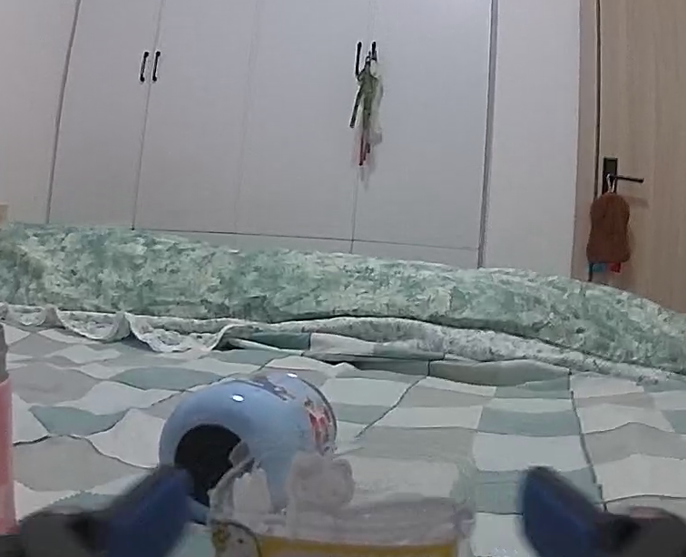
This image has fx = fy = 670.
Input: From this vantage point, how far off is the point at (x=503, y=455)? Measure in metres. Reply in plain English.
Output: It's 0.5m away.
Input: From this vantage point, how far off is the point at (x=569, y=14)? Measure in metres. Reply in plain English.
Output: It's 2.1m away.
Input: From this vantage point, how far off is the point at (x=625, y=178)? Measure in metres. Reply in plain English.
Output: It's 2.1m away.
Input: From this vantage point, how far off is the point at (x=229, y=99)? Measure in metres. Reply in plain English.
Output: It's 2.4m away.
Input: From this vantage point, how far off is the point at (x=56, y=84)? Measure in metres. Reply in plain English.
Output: It's 2.6m away.
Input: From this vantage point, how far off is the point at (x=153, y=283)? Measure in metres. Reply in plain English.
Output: It's 1.2m away.
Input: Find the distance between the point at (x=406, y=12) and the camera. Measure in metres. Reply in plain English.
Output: It's roughly 2.2m from the lens.
